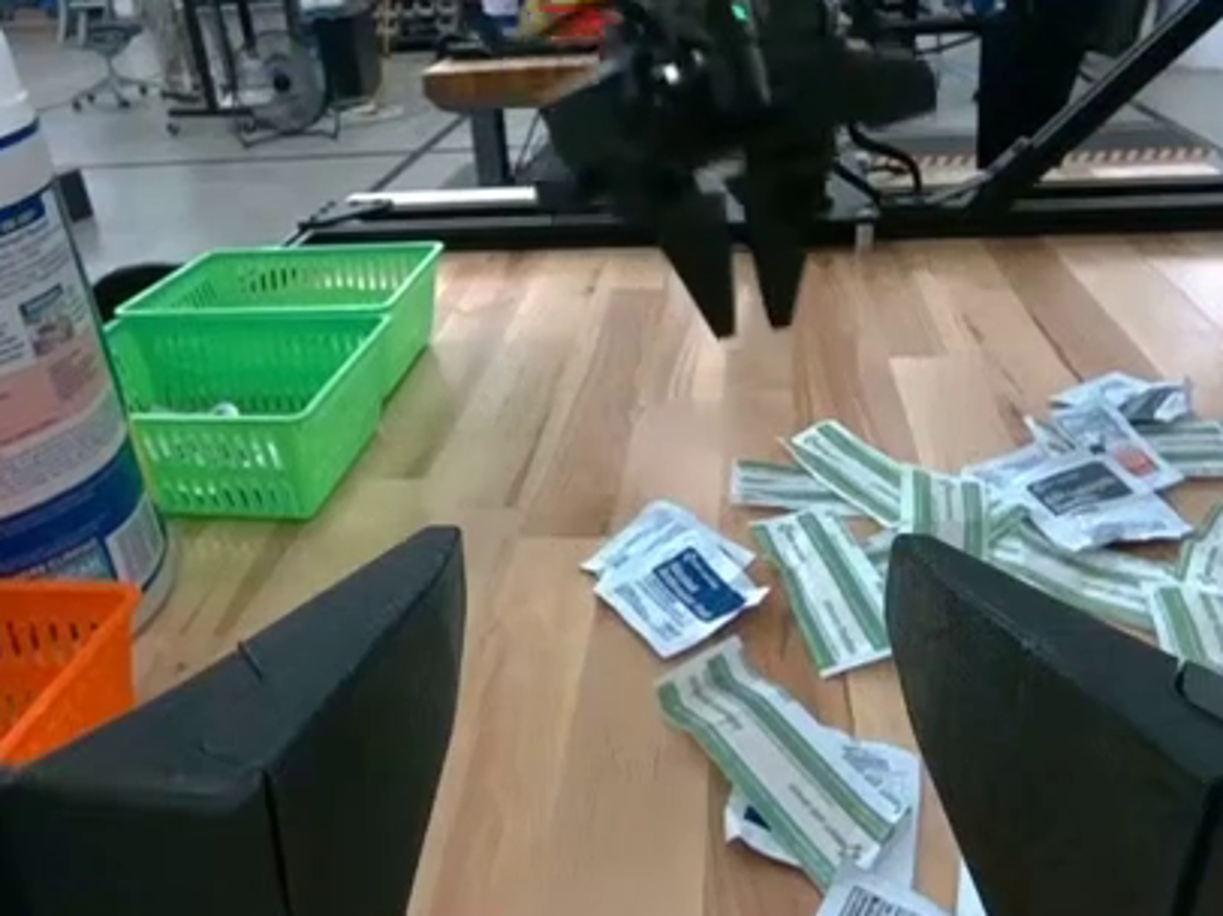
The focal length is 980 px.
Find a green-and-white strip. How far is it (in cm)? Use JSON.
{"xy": [757, 730], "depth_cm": 30.3}
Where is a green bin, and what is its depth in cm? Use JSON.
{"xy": [254, 390], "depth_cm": 52.7}
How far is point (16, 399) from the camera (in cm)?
30.7
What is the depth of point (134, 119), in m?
5.05
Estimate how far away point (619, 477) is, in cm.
45.0
